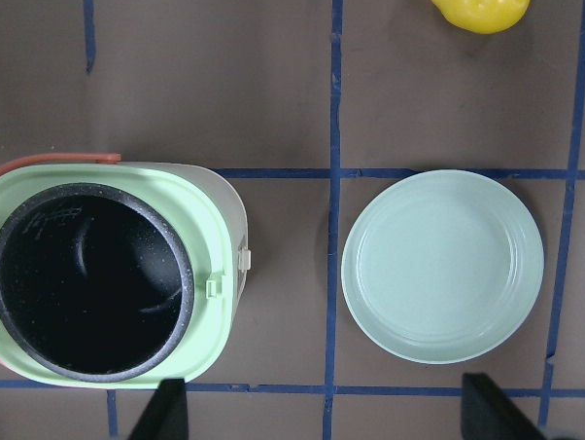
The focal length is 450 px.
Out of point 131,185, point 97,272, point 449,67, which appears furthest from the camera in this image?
point 449,67

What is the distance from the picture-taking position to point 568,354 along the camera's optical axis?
1.590 ft

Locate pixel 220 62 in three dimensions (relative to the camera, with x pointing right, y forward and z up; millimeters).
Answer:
(-72, 444, 156)

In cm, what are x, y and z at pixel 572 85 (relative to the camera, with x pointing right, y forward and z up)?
(27.4, 43.8, 13.2)

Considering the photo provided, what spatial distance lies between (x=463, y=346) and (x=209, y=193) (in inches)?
12.66

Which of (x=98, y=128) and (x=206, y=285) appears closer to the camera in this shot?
(x=206, y=285)

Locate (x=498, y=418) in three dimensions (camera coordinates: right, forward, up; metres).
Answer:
(0.055, 0.121, -0.053)

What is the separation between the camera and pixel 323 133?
0.453 metres

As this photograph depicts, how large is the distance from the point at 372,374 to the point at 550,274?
0.216 meters

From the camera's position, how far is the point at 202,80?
44.8cm

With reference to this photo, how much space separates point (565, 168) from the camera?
1.482 ft

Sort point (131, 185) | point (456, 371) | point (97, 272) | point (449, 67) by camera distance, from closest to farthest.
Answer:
point (131, 185) < point (97, 272) < point (449, 67) < point (456, 371)

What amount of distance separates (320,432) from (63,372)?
0.312m

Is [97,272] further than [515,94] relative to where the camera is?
No

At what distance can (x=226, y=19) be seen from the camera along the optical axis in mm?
438

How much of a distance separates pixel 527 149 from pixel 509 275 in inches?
5.05

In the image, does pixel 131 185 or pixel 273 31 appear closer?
pixel 131 185

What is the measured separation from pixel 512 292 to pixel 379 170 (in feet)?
0.610

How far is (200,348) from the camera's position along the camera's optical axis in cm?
30.7

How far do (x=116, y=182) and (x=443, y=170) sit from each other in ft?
0.981

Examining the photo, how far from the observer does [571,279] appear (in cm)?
47.1

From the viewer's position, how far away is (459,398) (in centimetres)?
49.7

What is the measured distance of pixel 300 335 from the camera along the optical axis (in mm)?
490
